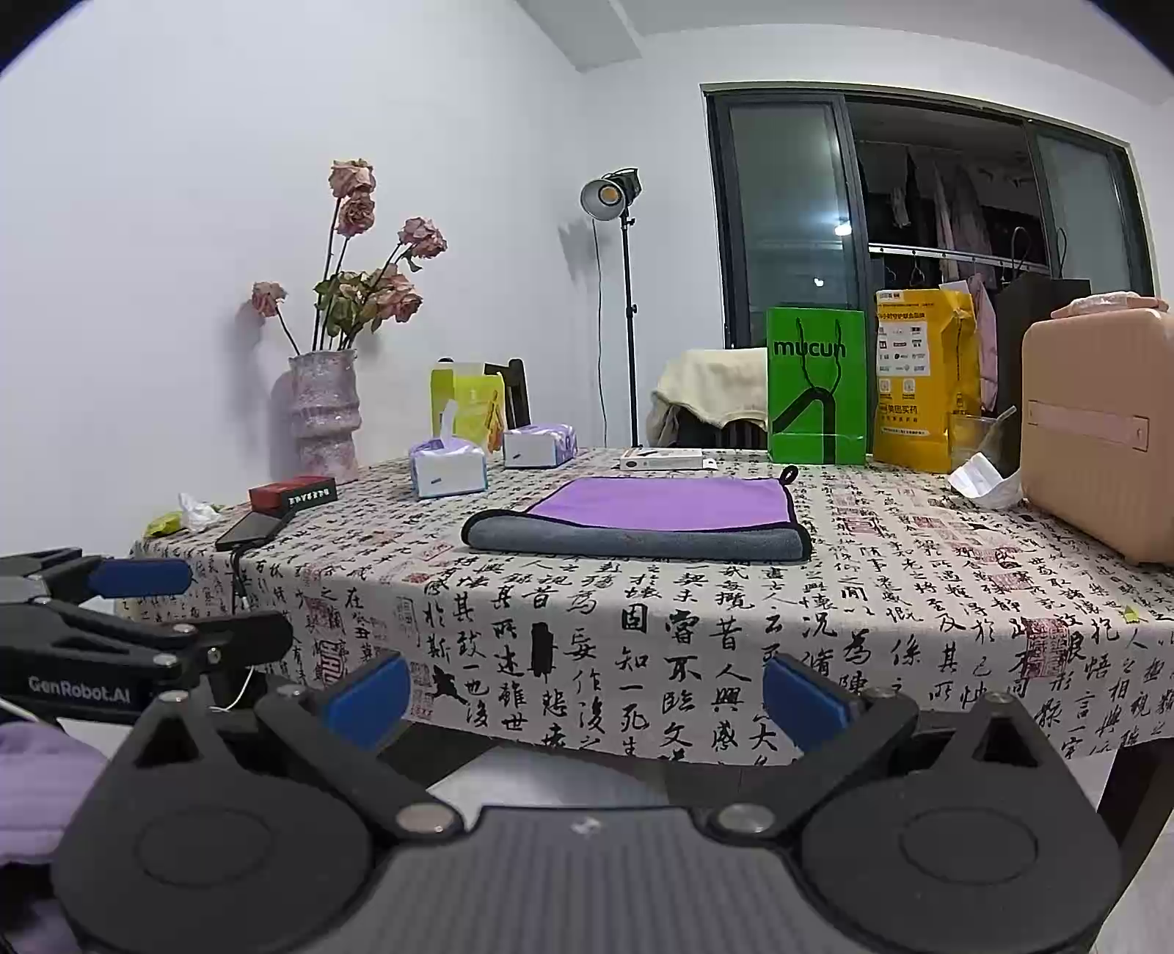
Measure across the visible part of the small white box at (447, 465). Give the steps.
Actual size ≈ 10.2 cm
Edges: (411, 470), (485, 461)
Apparent size = √((485 - 411)² + (470 - 461)²) = 75 px
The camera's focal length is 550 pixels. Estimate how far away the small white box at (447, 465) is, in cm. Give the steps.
Depth = focal length · actual size / apparent size = 550 · 10.2 / 75 = 74.8 cm
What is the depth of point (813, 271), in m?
2.100
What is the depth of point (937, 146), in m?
2.279
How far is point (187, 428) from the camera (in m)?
0.676
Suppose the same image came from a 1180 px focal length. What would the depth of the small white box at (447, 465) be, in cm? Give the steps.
Depth = focal length · actual size / apparent size = 1180 · 10.2 / 75 = 160.5 cm
